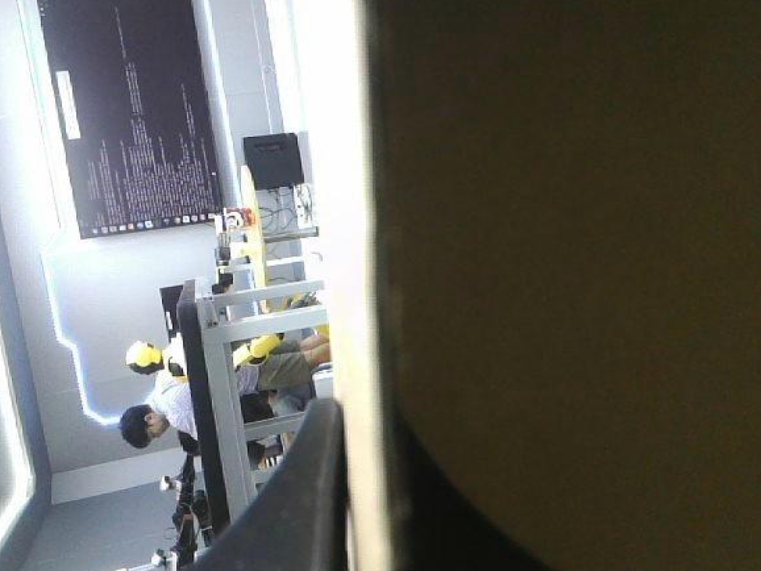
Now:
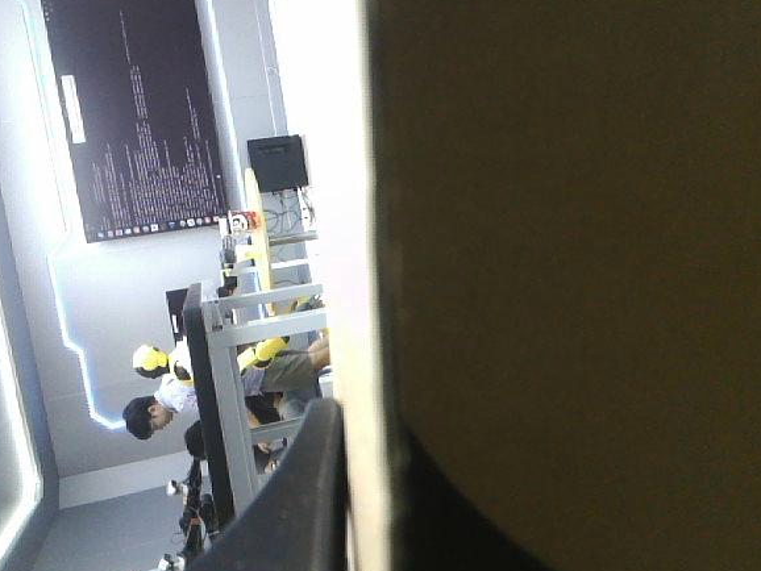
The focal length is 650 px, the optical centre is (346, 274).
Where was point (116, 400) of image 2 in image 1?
[109, 396]
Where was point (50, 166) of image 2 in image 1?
[45, 162]
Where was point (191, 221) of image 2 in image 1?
[186, 218]
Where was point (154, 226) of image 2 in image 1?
[149, 223]
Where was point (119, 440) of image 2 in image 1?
[111, 436]
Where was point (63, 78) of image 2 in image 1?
[58, 74]
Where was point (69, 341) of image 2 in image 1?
[62, 337]
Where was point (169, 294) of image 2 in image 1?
[163, 290]
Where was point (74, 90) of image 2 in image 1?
[69, 86]
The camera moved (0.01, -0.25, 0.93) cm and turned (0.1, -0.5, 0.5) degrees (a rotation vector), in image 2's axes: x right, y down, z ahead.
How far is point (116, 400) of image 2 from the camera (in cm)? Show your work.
Match in image 1: (109, 396)
Lens distortion: small
Corrected for the turn = (109, 396) rotated by (-0.1, 0.5, -0.5) degrees = (116, 399)
Shift in y = 399 - 400 = -1 px, too small to triangulate
Depth ≈ 577.3 cm
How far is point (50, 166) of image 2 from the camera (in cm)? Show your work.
Match in image 1: (45, 162)
Lens distortion: small
Corrected for the turn = (45, 162) rotated by (-0.1, 0.5, -0.5) degrees = (51, 166)
Shift in x = 51 - 50 = 1 px, too small to triangulate
Depth ≈ 547.2 cm
